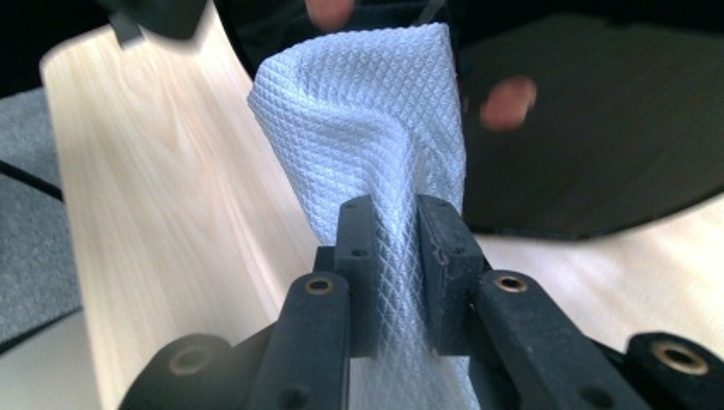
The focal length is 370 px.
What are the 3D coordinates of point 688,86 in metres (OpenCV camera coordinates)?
(0.100, -0.036, 0.111)

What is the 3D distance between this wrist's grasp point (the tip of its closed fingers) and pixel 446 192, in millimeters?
21

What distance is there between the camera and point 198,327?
17.8 cm

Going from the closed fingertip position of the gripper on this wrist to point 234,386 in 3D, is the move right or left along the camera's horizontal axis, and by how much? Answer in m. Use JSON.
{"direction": "left", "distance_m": 0.027}

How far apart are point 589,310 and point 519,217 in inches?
2.02

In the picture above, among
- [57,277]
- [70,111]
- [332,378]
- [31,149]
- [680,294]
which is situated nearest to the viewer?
[332,378]

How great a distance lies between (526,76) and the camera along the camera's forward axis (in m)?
0.12

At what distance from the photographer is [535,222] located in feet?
0.57

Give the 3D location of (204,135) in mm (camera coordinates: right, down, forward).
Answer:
(-102, -45, 241)

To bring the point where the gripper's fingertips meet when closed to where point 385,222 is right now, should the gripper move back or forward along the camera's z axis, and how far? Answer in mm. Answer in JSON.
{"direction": "back", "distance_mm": 20}

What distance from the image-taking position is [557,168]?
5.67 inches

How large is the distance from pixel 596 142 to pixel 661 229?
0.09 metres

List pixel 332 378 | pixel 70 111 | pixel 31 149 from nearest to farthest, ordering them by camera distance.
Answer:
1. pixel 332 378
2. pixel 70 111
3. pixel 31 149

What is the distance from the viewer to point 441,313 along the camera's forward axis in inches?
3.04

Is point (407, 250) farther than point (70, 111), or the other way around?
point (70, 111)

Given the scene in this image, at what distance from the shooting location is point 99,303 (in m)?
0.19

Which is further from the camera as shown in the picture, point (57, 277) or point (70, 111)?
point (57, 277)

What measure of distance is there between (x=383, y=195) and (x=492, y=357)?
46mm

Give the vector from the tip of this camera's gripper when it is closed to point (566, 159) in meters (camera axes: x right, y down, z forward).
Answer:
(0.069, -0.026, 0.028)

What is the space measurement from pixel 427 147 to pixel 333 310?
60 millimetres

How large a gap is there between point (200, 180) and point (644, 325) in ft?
0.78

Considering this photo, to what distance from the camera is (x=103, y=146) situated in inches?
9.69

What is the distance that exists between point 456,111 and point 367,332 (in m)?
0.07

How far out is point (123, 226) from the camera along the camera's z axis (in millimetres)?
211

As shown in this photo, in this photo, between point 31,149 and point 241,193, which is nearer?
point 241,193

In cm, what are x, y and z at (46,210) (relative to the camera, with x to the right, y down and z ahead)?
(-89.9, 1.5, 105.5)

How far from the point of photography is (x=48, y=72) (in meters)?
0.29
